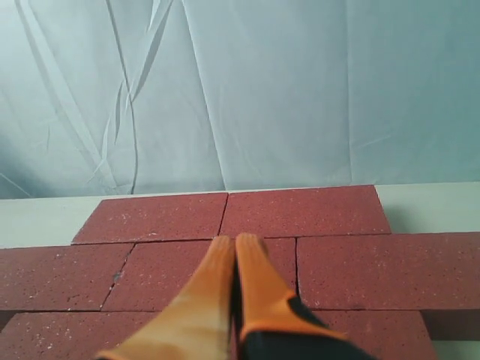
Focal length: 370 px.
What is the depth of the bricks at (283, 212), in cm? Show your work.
Actual span ≈ 23.6 cm
Edge pixels: (224, 214), (383, 209)
Span in pixels = √((383 - 224)² + (214 - 209)²) = 159 px
Depth = focal length × actual span / span in pixels = 370 × 23.6 / 159 = 54.9 cm
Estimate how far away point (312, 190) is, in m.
0.61
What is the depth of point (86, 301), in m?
0.47
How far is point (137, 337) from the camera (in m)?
0.06
